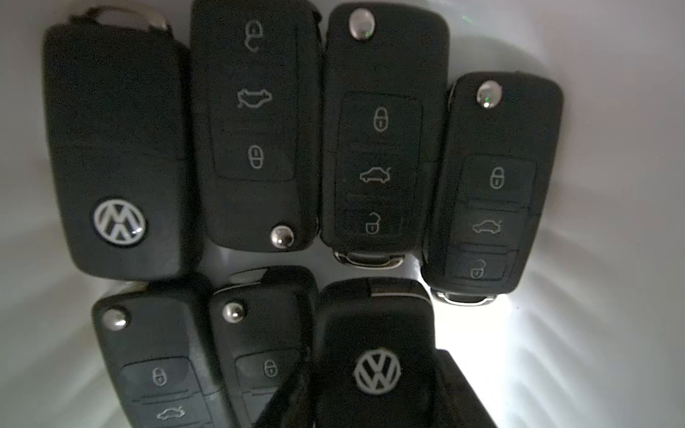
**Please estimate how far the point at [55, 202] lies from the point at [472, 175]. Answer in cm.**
11.2 centimeters

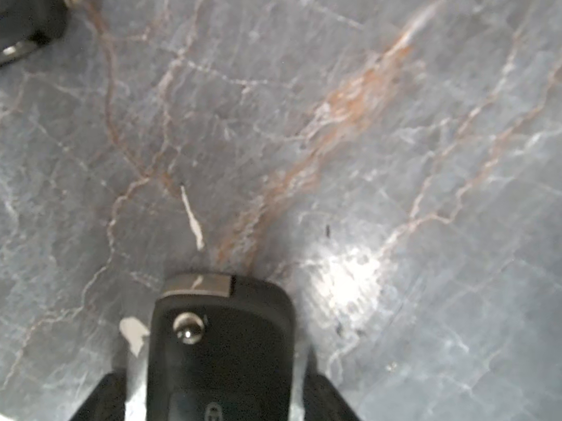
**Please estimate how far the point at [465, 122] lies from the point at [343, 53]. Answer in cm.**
3.2 centimeters

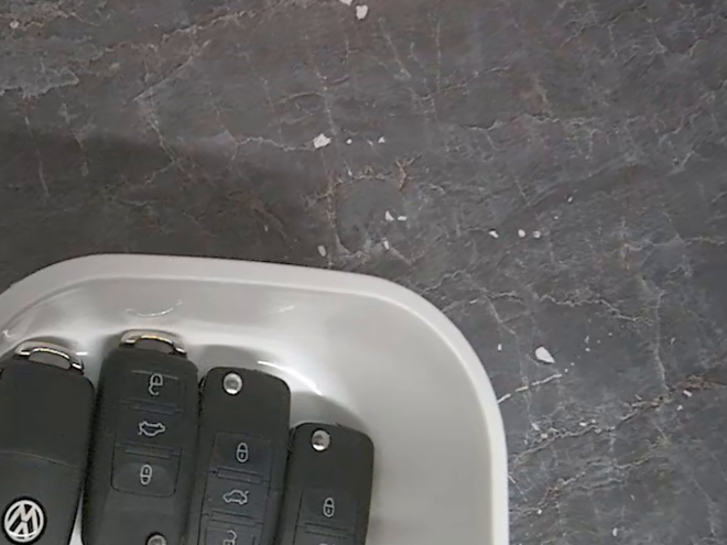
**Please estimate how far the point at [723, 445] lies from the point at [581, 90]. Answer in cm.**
15.5 centimeters

